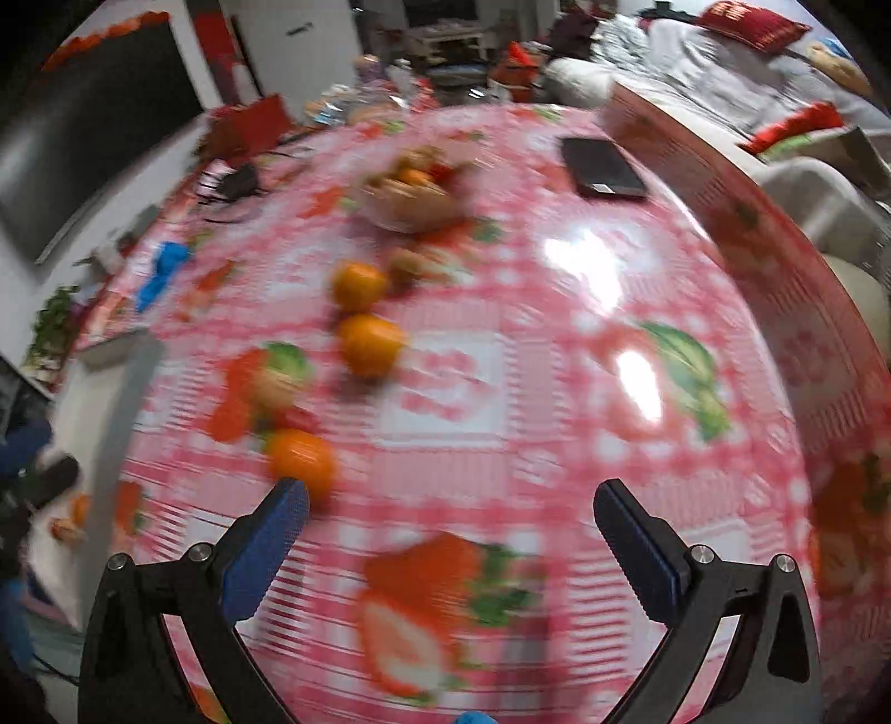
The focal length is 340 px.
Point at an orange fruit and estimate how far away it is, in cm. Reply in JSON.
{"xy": [372, 343], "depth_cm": 17.3}
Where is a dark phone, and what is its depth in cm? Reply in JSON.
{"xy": [598, 167], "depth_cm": 28.6}
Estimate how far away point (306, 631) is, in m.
0.12
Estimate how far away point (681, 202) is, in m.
0.26
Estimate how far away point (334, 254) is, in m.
0.27
